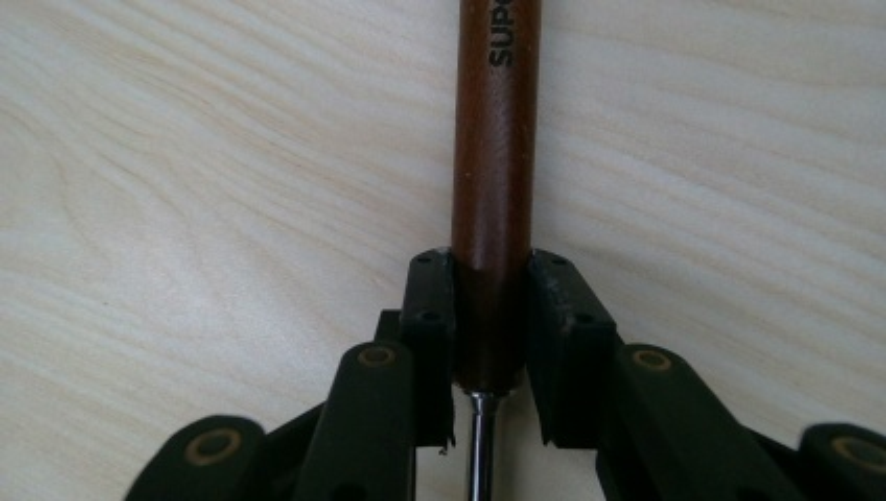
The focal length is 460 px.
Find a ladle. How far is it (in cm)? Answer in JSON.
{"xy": [496, 188], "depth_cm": 8.1}
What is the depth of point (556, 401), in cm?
7.0
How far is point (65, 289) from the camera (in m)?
0.12
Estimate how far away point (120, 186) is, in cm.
12.3
